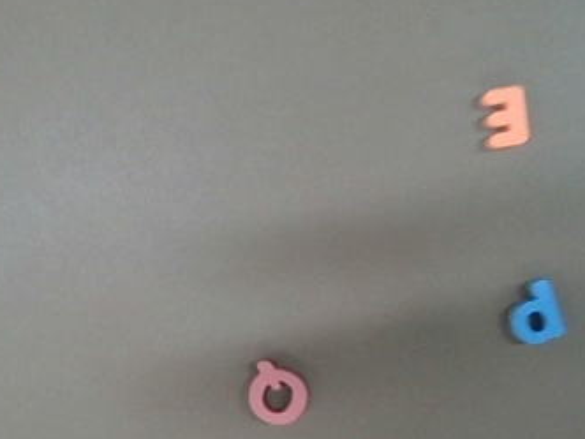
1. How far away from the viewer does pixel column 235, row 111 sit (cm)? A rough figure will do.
Estimated at 39 centimetres.
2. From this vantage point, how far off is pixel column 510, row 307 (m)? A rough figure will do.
It's about 0.40 metres away.
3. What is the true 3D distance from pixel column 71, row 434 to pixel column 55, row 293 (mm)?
About 86 millimetres apart.
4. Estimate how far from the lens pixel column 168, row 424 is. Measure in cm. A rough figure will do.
About 39 centimetres from the camera.
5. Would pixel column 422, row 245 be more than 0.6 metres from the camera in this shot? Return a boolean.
false
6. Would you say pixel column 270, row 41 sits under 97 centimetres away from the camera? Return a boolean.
true
